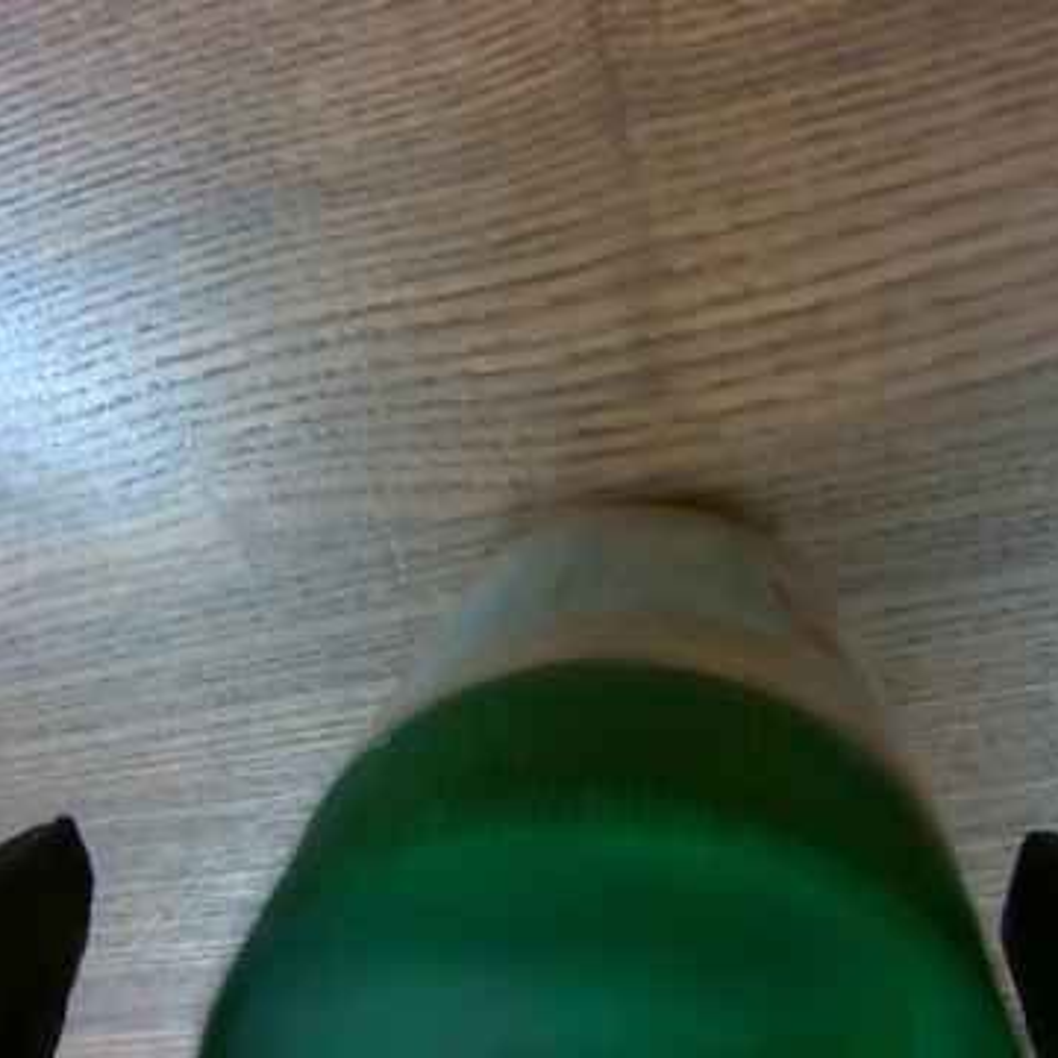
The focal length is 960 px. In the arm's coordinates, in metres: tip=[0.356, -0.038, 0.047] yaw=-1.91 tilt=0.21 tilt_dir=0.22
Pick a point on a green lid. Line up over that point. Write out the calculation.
Green lid: pixel (618, 871)
Where the gripper would land: (589, 654)
Offset right in the picture ≈ 0.008 m
Offset up in the picture ≈ 0.016 m (measured parallel to the ground, though from here the point appears below the landing spot)
Picture right, in the arm's axes = (cos(yaw), sin(yaw)) = (cos(-1.91), sin(-1.91)) = (-0.333, -0.943)
Picture up, in the arm's axes = (-sin(yaw), cos(yaw)) = (0.943, -0.333)
Move = offset right · picture right + offset up · picture up = 0.008 · (-0.333, -0.943) + 0.016 · (0.943, -0.333) = (0.012, -0.013) m
Target = tip + move = (0.356, -0.038) + (0.012, -0.013) = (0.368, -0.051) m
Length of the move = √(0.012² + (-0.013)²) = 0.018 m
Lined up to begin with (within 0.02 m)? 0.018 < 0.02, so yes
